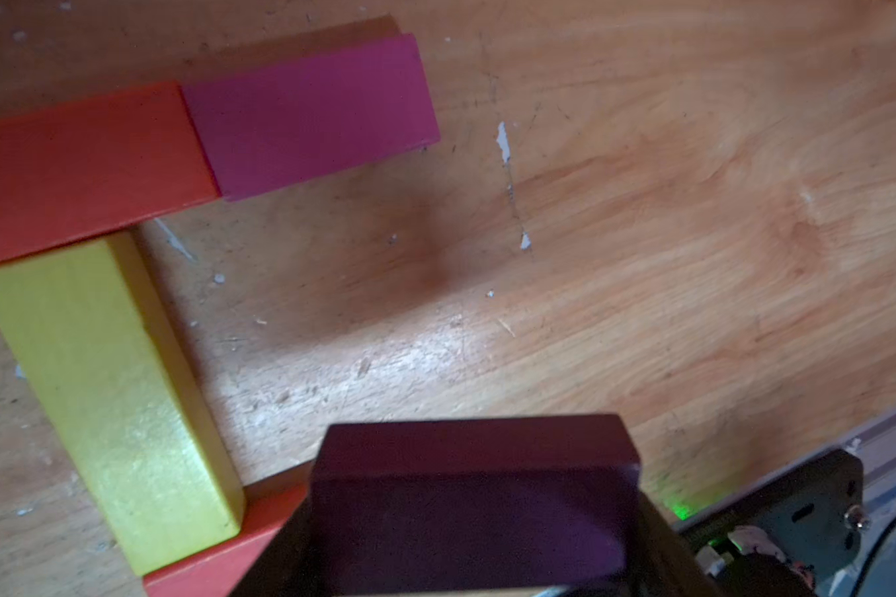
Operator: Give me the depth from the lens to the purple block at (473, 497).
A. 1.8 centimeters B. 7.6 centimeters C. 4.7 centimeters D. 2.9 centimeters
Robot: B.
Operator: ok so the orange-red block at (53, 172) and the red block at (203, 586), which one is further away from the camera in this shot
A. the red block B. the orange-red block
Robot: A.
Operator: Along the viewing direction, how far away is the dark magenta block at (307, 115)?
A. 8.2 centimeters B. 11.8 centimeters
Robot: B.
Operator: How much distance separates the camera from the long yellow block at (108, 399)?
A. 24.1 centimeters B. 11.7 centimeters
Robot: B.
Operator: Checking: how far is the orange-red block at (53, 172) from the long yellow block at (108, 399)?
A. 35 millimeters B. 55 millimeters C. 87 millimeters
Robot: B.
